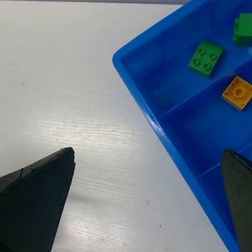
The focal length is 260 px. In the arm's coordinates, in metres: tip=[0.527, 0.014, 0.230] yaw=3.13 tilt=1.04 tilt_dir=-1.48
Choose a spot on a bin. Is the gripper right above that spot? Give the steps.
Bin: at (137, 91)
Spot straight below the gripper: (173, 158)
Gap right in the image ≈ -0.040 m
Gap up in the image ≈ 0.076 m
Image right, in the arm's axes = (cos(yaw), sin(yaw)) = (cos(3.13), sin(3.13)) = (-1.000, 0.012)
Image up, in the arm's axes = (-sin(yaw), cos(yaw)) = (-0.012, -1.000)
Move = gap right * image right + gap up * image up = -0.040 * (-1.000, 0.012) + 0.076 * (-0.012, -1.000) = (0.039, -0.076) m
Goal = tip + move = (0.527, 0.014) + (0.039, -0.076) = (0.566, -0.062) m
Length of the move = sqrt(0.039^2 + (-0.076)^2) = 0.085 m
Lined up (within 0.02 m)? 0.085 >= 0.02, so no
